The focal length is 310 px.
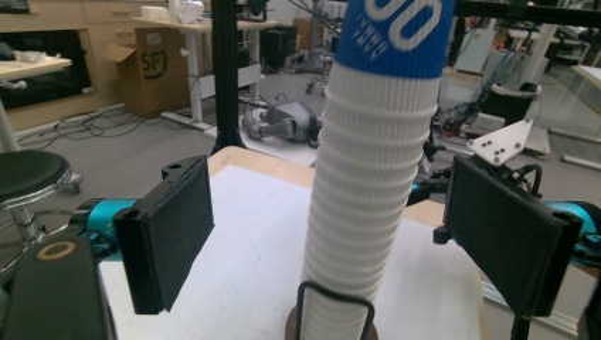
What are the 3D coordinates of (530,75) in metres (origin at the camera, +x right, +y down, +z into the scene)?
(1.918, -0.784, 2.543)

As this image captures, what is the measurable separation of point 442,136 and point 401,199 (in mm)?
2689

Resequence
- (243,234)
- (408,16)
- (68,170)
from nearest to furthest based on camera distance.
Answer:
(408,16)
(243,234)
(68,170)

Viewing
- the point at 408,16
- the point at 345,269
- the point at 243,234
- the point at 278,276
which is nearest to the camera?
the point at 408,16

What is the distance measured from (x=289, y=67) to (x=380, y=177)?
442.1cm

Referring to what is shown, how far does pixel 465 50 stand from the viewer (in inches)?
189.26

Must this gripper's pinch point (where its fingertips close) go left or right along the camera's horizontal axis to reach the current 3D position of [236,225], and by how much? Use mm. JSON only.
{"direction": "left", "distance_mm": 118}

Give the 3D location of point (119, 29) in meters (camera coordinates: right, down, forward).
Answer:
(-1.453, -1.131, 2.449)

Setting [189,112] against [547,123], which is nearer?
[189,112]

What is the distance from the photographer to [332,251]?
25.0cm

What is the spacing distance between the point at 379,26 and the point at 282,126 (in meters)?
1.90

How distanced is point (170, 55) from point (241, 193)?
2.22m

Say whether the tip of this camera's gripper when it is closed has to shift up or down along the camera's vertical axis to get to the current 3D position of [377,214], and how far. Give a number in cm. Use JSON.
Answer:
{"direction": "down", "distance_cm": 2.5}

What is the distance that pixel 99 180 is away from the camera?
164.7 cm

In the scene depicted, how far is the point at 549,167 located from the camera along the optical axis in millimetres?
2262

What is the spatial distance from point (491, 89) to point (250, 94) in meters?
2.13

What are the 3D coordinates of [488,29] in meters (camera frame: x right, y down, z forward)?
(2.798, -2.103, 4.553)

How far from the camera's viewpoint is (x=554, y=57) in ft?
15.94

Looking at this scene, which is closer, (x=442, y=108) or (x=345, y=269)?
(x=345, y=269)

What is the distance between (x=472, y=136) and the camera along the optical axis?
2.65m

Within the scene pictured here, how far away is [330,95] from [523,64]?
10.236ft

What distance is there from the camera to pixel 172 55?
2411 mm

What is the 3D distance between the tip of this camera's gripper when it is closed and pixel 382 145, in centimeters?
9.5

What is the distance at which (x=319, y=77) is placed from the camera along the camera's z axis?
3.69m

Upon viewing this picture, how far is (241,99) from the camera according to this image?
291.7 centimetres

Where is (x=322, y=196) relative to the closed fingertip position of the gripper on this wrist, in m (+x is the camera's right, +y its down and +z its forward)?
(0.007, 0.013, 0.125)

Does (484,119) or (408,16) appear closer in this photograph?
(408,16)
